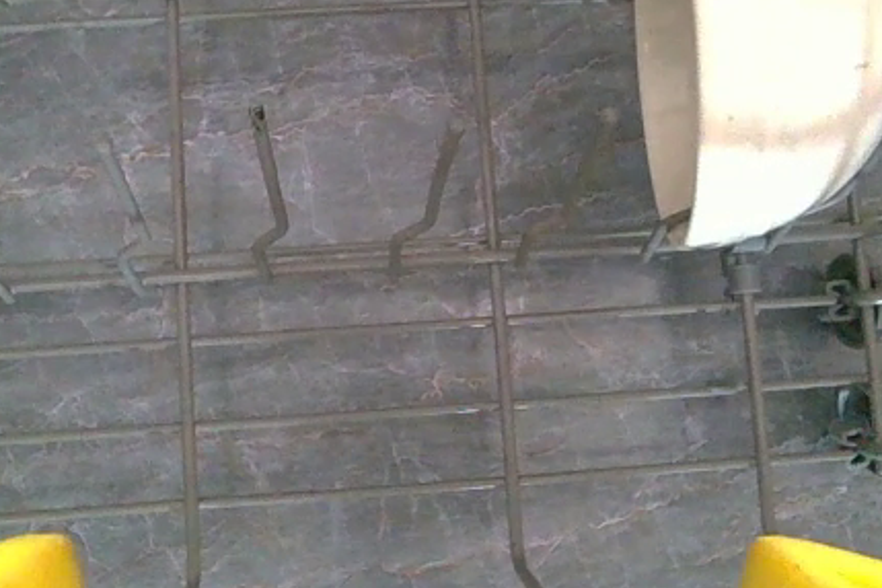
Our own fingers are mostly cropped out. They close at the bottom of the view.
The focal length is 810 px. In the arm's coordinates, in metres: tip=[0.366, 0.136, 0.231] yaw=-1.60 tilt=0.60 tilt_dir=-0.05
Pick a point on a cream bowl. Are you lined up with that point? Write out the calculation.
Cream bowl: pixel (772, 33)
Spot straight below the gripper: (405, 447)
Error right in the image ≈ 0.086 m
Error up in the image ≈ 0.104 m
Image right, in the arm's axes = (cos(yaw), sin(yaw)) = (cos(-1.60), sin(-1.60)) = (-0.029, -1.000)
Image up, in the arm's axes = (-sin(yaw), cos(yaw)) = (1.000, -0.029)
Move = error right · image right + error up · image up = 0.086 · (-0.029, -1.000) + 0.104 · (1.000, -0.029) = (0.102, -0.089) m
Target = tip + move = (0.366, 0.136) + (0.102, -0.089) = (0.468, 0.047) m
Length of the move = √(0.102² + (-0.089)²) = 0.135 m
Lined up (within 0.02 m)? 0.135 ≥ 0.02, so no
